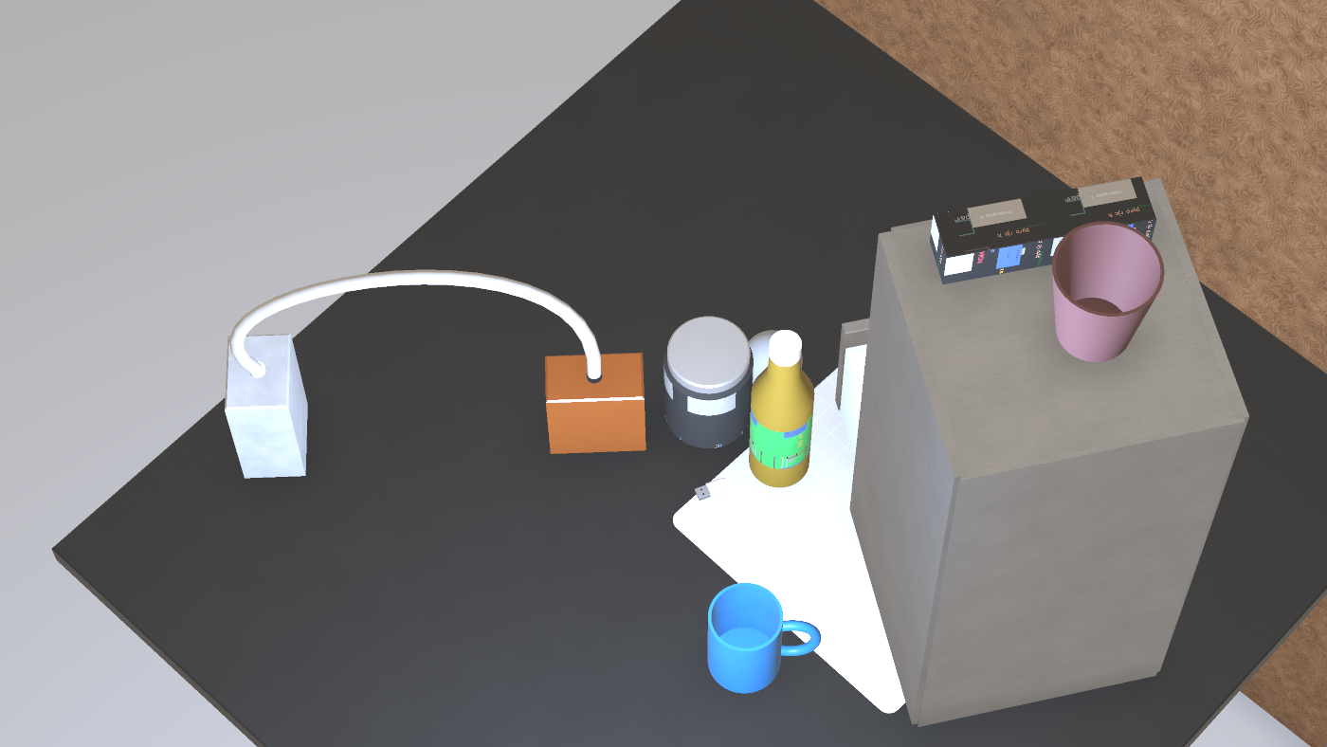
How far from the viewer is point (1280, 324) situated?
117.71 inches

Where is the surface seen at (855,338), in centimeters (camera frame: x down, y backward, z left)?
(-3.3, -273.5, -18.3)

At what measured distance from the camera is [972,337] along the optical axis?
91.48 inches

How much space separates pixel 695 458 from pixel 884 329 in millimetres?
456

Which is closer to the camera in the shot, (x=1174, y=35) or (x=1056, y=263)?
(x=1056, y=263)

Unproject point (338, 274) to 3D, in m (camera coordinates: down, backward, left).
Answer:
(-0.137, -3.955, 0.448)

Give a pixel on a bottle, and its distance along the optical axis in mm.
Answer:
[781, 415], 2700 mm

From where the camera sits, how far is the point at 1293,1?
8.554 feet

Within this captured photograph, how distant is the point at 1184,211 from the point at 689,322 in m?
0.57

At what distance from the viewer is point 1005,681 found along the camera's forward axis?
104.19 inches

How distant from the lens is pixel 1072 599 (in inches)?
99.07

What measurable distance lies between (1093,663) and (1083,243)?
53.5 centimetres

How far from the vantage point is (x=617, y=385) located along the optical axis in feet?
9.05

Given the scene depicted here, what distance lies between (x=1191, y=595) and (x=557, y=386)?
2.113 ft

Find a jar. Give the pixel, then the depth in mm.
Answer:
[708, 382], 2741 mm

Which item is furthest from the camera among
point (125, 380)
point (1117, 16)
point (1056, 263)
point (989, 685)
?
point (125, 380)

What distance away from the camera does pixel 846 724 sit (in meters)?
2.70

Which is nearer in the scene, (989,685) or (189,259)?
(989,685)

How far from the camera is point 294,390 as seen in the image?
2.76m
